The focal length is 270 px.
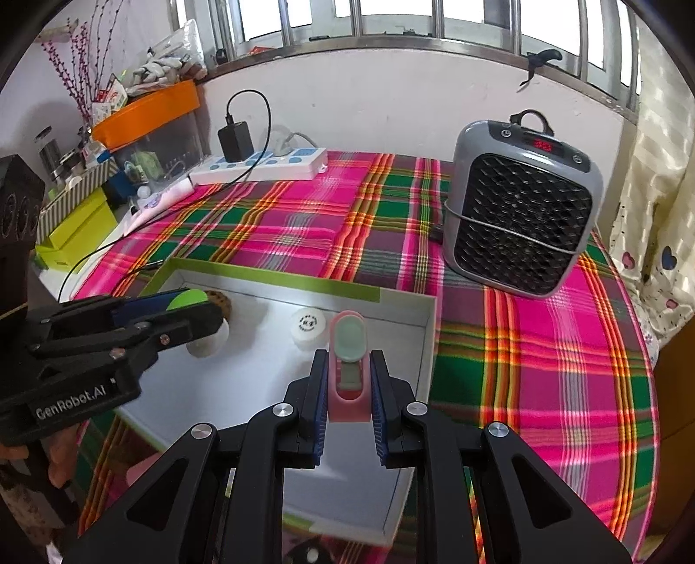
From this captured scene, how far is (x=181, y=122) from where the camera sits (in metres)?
0.414

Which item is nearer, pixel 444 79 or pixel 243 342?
pixel 243 342

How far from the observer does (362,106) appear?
405mm

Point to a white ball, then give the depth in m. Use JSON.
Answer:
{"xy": [309, 323], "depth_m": 0.177}

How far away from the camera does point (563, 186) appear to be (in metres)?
0.117

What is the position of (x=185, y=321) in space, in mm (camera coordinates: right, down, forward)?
(-79, 15, 114)

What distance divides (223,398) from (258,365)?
1.42 inches

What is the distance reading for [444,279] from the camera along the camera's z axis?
8.57 inches

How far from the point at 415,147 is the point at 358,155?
0.117 m

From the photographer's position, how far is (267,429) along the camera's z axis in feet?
0.224

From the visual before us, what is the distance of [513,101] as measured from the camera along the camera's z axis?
0.302m

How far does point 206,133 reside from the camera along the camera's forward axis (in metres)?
0.511

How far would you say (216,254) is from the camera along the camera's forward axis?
26.5cm

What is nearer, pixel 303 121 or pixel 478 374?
pixel 478 374

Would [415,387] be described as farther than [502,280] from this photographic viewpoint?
No

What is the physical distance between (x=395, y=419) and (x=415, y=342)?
4.41 inches

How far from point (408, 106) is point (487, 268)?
365 mm

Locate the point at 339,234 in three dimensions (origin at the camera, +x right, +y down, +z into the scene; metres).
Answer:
(-0.007, -0.056, 0.266)

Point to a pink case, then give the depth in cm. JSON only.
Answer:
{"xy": [347, 382], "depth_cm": 10.5}
